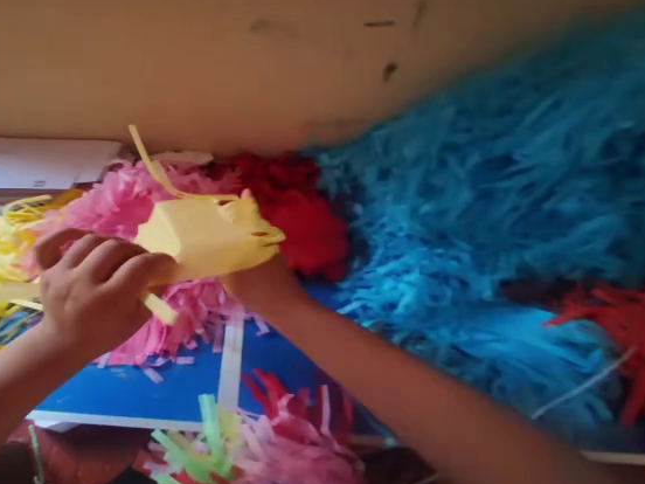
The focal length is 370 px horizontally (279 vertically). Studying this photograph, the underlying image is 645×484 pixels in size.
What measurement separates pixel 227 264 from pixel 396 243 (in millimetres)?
325

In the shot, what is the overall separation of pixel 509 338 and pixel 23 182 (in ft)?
2.471

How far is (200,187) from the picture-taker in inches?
20.04

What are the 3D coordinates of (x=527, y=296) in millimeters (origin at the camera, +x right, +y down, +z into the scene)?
(246, 92, 547)

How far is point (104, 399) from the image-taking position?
1.181ft

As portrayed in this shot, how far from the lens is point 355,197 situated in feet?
2.019

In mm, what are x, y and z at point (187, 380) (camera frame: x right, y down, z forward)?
(-152, 211, 394)

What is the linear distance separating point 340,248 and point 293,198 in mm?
125

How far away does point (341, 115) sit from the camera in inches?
25.44

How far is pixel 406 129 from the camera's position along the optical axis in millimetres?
583

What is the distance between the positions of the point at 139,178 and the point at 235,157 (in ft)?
0.852

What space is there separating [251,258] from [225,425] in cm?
24.9

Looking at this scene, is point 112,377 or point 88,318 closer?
point 88,318

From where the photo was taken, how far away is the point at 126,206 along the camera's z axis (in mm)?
495

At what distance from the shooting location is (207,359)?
418 millimetres

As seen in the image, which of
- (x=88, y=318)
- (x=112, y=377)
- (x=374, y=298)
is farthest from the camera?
(x=374, y=298)

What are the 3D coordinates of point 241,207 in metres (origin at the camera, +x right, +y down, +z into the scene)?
(-0.072, -0.042, 0.324)

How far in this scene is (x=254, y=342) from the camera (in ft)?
1.468

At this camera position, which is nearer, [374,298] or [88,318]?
[88,318]

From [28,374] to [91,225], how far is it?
348mm

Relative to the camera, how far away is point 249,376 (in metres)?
0.417

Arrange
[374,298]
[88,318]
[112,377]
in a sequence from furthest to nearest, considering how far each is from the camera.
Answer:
[374,298] → [112,377] → [88,318]
